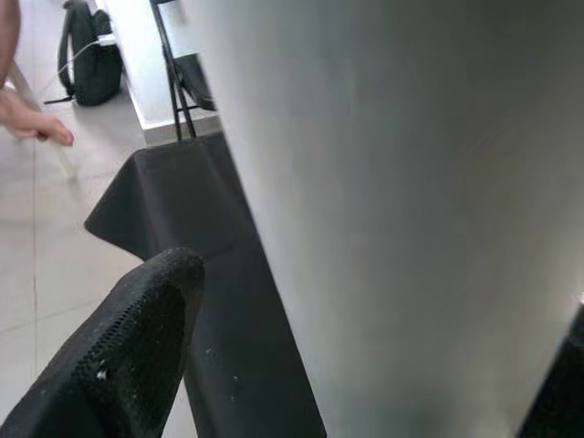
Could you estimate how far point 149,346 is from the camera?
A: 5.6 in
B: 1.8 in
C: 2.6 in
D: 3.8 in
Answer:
C
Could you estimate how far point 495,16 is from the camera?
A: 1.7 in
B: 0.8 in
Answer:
A
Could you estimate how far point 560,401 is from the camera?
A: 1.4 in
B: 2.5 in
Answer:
B
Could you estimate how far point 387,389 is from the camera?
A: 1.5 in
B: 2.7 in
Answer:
B
